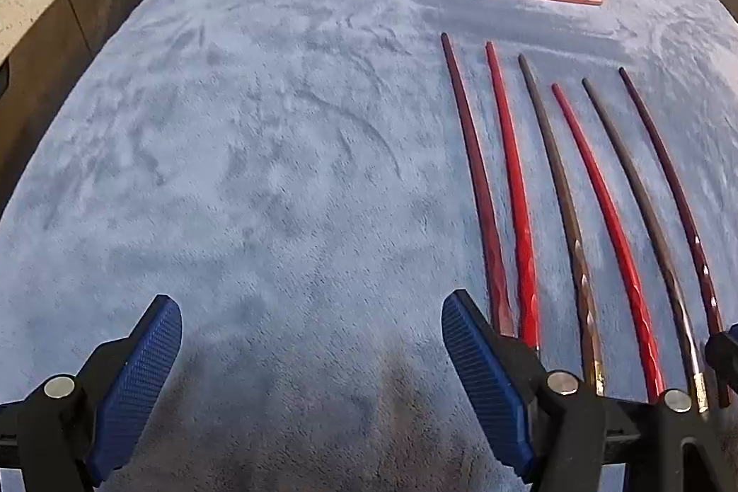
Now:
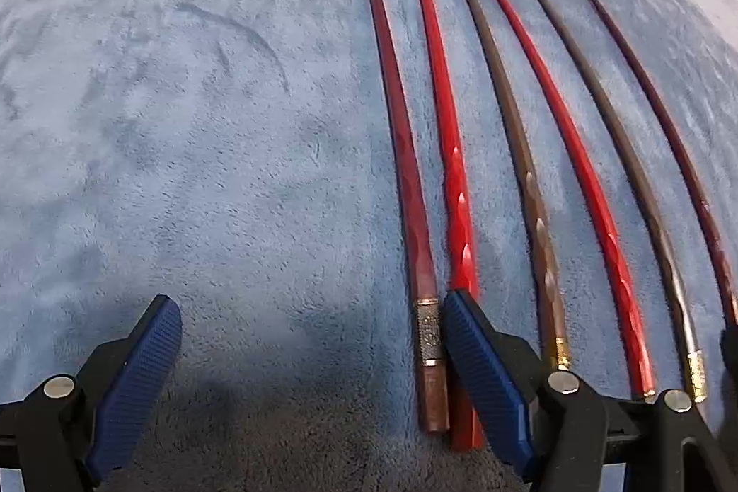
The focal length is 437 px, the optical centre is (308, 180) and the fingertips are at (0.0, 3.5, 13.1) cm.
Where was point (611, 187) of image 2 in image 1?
[638, 249]
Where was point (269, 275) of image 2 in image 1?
[396, 319]
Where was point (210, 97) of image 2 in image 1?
[339, 178]
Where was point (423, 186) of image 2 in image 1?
[501, 252]
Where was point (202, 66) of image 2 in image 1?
[329, 151]
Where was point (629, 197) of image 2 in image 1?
[651, 255]
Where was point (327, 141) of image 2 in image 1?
[432, 217]
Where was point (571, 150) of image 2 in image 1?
[608, 221]
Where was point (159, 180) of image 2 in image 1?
[306, 246]
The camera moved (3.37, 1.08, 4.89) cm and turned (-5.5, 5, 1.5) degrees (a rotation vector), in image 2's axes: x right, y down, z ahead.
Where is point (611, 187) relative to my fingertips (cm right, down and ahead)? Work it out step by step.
In image 1: (638, 249)
Lens distortion: too large to triangulate
Estimated depth: about 14.4 cm
Right of the camera: about 12.1 cm
Down from the camera: about 0.3 cm
Offset = (right, down, depth) - fingertips = (12.1, 0.3, 14.4) - (0.0, 3.5, 13.1) = (12.1, -3.2, 1.3) cm
Between the fingers? no
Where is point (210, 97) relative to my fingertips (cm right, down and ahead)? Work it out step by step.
In image 1: (339, 178)
Lens distortion: small
Without the rotation = (339, 178) rotated by (5.5, -5, -1.5) degrees = (300, 136)
Parallax in x = 300 - 210 = 90 px
Pixels from centre = 300 - 308 = -8 px
Depth = (focal length * move right - pixels from centre * move ahead) / parallax = (437 * 3.37 - (-8) * 4.89) / 90 = (1472.69 - (-39.12)) / 90 = 1511.81 / 90 = 16.8 cm
Right of the camera: about -3.9 cm
Down from the camera: about -3.3 cm
Offset = (right, down, depth) - fingertips = (-3.9, -3.3, 16.8) - (0.0, 3.5, 13.1) = (-3.9, -6.8, 3.7) cm
Between the fingers? no
